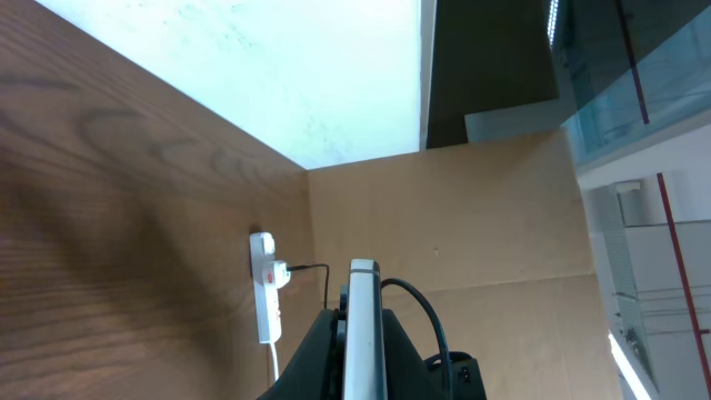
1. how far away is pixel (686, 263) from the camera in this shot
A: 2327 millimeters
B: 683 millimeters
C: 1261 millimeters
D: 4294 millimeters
A: 2327 millimeters
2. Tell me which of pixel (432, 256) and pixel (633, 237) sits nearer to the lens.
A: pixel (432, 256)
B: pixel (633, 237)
A: pixel (432, 256)
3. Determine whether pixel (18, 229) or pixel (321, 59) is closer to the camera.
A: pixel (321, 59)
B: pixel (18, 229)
B: pixel (18, 229)
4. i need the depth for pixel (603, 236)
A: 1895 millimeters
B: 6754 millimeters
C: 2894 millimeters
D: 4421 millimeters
C: 2894 millimeters
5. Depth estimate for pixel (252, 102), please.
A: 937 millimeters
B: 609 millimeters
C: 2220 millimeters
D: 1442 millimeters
B: 609 millimeters
